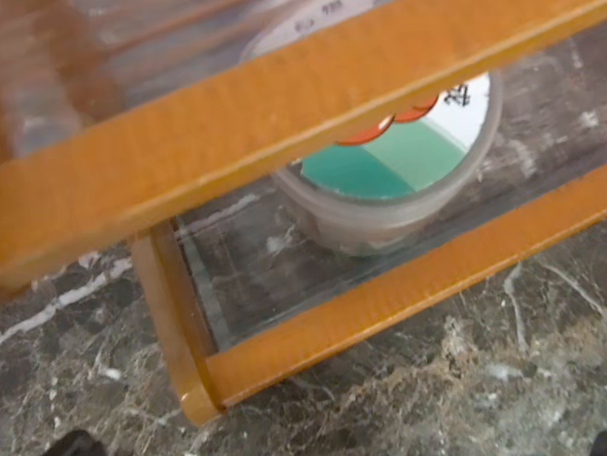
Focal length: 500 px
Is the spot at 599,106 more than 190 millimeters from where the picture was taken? Yes
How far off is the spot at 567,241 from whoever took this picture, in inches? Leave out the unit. 9.6
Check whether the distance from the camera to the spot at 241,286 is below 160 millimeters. No
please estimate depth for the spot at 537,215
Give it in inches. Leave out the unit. 8.8
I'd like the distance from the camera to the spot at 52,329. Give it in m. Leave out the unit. 0.254
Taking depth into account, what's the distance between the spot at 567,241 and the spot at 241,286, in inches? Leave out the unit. 6.5
